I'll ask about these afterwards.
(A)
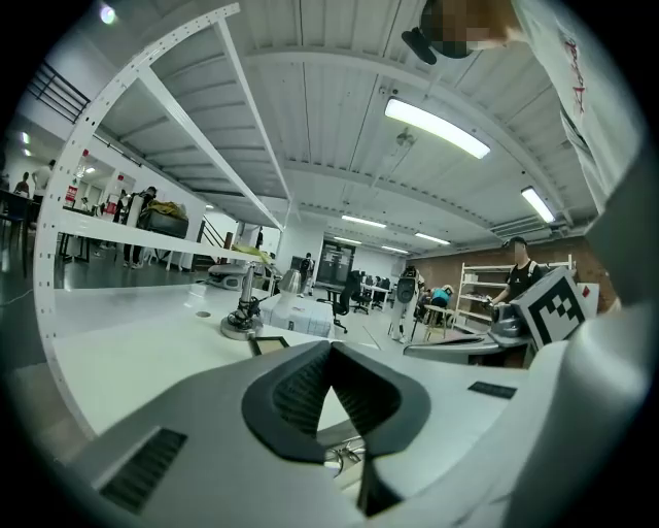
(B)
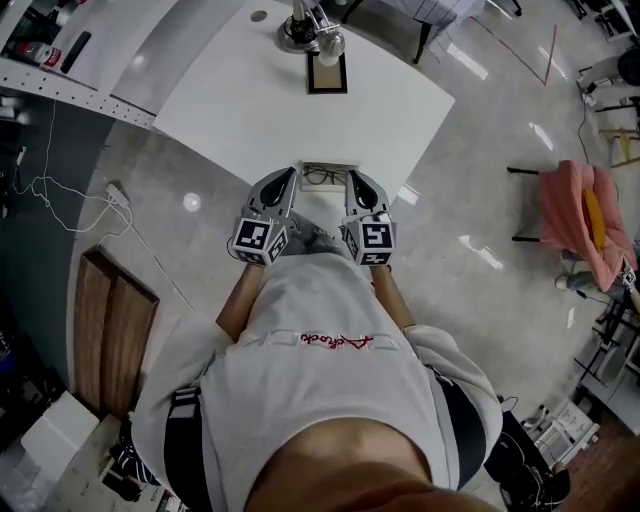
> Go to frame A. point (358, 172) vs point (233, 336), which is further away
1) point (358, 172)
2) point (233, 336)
1) point (358, 172)
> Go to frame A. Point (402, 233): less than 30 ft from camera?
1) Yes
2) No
1) Yes
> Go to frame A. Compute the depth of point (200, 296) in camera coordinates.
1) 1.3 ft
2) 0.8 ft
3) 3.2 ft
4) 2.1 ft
3) 3.2 ft
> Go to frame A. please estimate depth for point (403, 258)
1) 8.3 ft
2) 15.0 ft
2) 15.0 ft
